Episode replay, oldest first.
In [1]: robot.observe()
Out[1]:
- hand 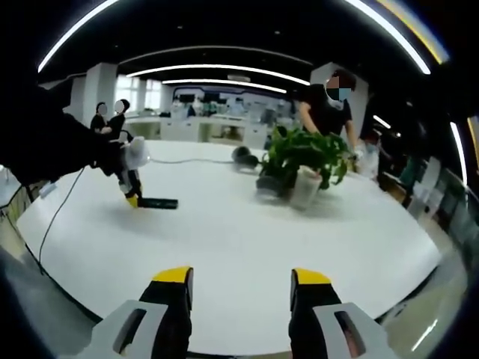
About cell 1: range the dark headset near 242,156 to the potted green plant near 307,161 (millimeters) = 306
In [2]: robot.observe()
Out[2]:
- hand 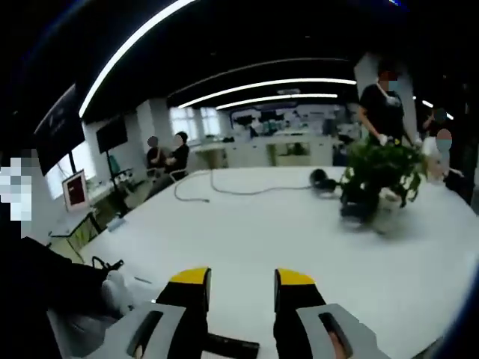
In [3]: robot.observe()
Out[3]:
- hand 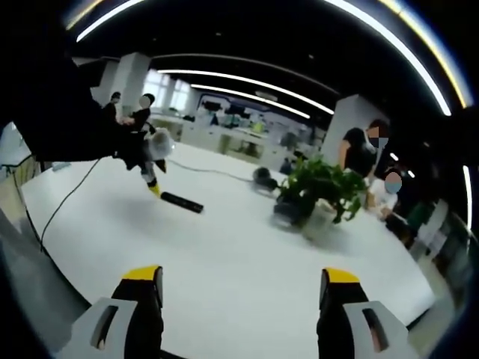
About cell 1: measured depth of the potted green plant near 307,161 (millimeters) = 502
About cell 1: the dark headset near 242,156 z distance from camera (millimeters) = 709
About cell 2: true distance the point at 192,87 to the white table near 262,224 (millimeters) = 4401
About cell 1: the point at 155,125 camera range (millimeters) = 2689
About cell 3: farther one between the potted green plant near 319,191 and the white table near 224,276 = potted green plant
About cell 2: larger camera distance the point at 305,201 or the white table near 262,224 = point at 305,201
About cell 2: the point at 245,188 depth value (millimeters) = 848
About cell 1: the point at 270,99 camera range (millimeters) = 3594
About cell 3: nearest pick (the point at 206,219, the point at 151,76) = point at 206,219
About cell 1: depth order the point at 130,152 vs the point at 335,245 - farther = point at 335,245
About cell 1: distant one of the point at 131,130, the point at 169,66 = point at 169,66
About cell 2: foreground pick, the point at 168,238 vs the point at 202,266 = point at 202,266
